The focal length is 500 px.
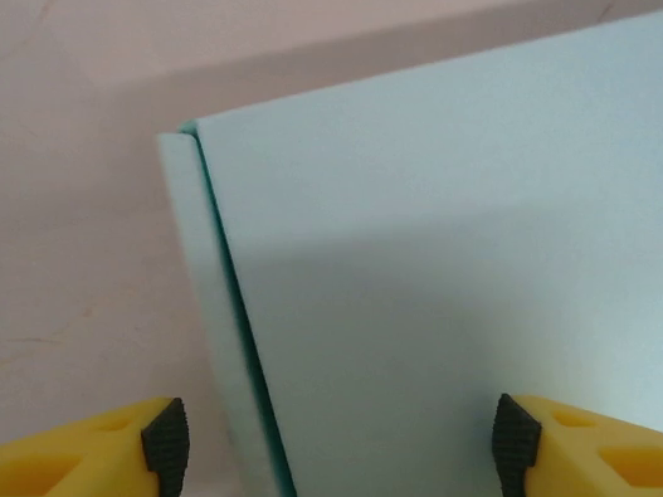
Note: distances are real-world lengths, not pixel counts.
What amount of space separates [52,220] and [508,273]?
0.114 metres

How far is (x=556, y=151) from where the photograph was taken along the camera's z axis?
0.105 m

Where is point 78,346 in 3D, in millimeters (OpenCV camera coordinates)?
(-65, 25, 127)

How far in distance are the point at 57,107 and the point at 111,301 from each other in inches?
2.18

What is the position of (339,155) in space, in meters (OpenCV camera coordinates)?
(0.002, -0.020, 0.103)

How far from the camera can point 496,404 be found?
100 mm

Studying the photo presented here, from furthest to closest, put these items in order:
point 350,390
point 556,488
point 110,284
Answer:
point 110,284
point 350,390
point 556,488

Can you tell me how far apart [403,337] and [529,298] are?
0.027 m

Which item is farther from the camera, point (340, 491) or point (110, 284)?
point (110, 284)

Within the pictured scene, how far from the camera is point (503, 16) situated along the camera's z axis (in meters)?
0.152

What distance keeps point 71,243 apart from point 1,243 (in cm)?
1.7

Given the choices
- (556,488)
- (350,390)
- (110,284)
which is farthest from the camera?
(110,284)

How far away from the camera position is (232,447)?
5.03 inches

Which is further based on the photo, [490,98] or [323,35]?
[323,35]

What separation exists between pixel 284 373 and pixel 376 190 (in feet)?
0.134

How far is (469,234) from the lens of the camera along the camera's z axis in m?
0.102

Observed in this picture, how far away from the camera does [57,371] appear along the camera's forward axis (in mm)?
125

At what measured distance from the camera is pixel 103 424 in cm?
8.0

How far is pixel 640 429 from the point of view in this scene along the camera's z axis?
7.5 cm

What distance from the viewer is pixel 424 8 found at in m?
0.150

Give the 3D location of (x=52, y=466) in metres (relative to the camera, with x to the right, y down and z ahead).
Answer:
(-0.041, 0.032, 0.073)

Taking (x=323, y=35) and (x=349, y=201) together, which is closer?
(x=349, y=201)
